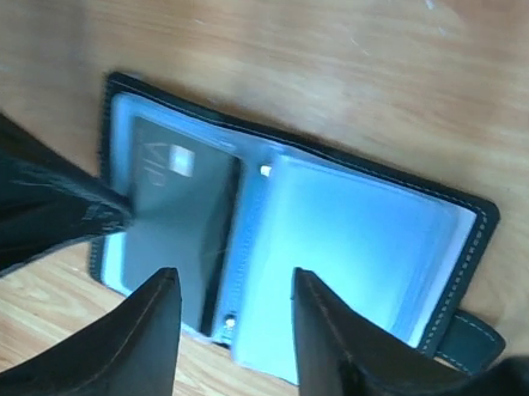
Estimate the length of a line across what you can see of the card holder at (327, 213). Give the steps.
Real span ~ 14.4 cm
Opposite edges: (132, 201), (482, 323)
Span in the image = sqrt((482 - 132)**2 + (323 - 201)**2) = 371 px
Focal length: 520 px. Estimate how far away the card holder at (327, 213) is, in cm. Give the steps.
Distance from the camera = focal length * real span / span in the image = 520 * 14.4 / 371 = 20.2 cm
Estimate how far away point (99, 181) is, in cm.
20.9
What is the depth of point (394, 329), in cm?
18.7
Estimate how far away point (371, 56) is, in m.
0.168
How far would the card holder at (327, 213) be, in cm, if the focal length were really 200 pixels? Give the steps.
Distance from the camera = focal length * real span / span in the image = 200 * 14.4 / 371 = 7.8 cm
